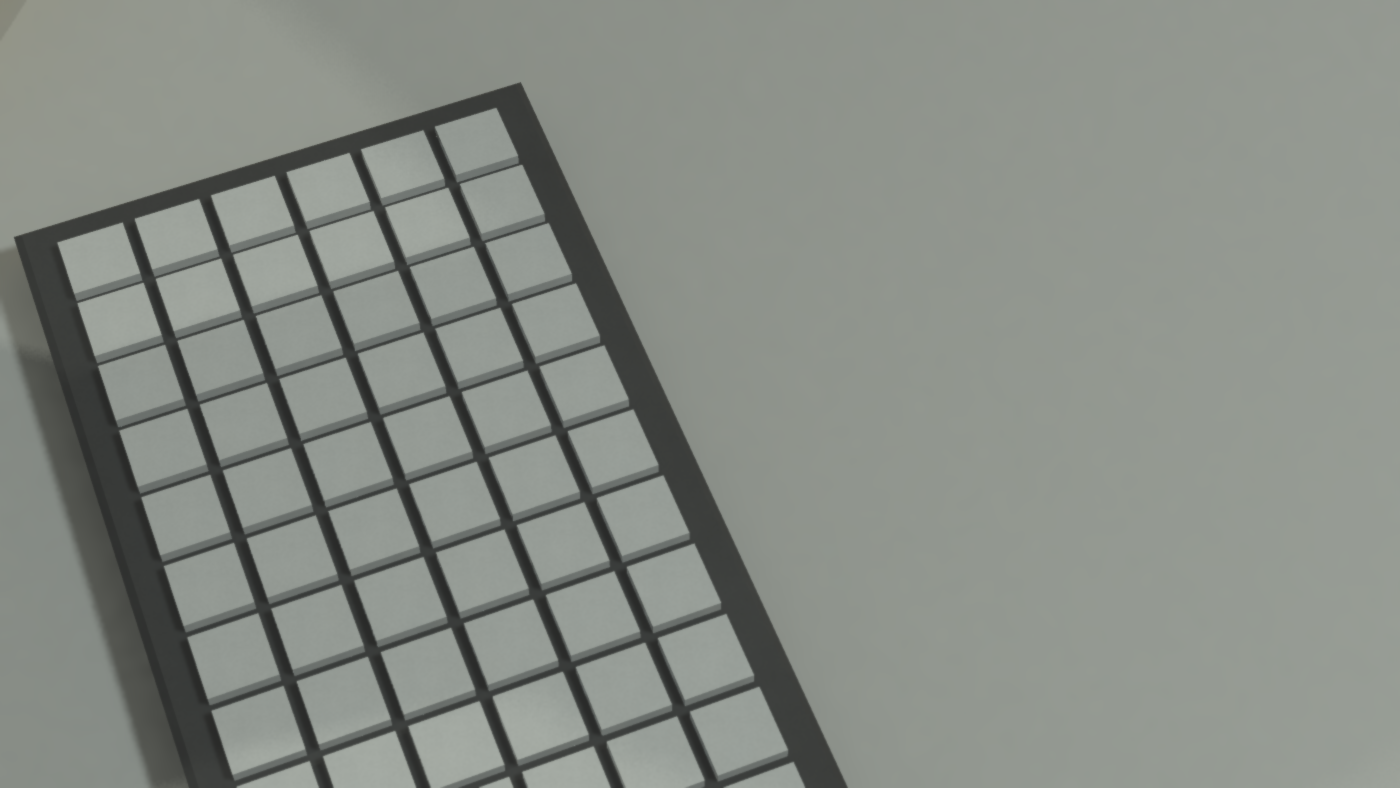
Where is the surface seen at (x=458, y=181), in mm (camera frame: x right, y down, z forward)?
(-59, -52, 651)

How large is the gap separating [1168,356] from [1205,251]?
3.3 centimetres

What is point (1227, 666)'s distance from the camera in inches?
23.44

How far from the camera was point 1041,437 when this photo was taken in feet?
2.06

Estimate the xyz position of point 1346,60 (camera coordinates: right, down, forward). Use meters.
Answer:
(0.167, -0.086, 0.690)

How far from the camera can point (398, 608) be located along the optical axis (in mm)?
584

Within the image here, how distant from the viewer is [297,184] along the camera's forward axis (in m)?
0.65

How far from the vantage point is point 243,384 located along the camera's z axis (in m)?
0.62

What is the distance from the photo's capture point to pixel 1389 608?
0.60 metres

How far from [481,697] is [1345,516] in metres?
0.20

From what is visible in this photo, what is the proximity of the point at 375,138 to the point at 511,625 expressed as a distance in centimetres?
14.2

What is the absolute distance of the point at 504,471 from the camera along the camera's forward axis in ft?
1.98

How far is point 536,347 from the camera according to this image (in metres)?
0.62

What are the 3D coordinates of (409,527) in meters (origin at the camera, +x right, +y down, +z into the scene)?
(-0.065, 0.030, 0.596)

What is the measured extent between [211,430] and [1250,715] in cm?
24.2

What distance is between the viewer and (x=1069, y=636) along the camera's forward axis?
600 mm

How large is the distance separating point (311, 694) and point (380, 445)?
0.215 feet

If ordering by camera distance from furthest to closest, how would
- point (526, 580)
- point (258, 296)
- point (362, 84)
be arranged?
point (362, 84) → point (258, 296) → point (526, 580)

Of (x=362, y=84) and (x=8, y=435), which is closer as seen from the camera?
(x=8, y=435)

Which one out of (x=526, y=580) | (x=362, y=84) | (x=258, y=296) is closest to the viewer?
(x=526, y=580)

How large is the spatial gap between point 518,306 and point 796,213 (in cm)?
7.9

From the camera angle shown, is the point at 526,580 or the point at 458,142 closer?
the point at 526,580
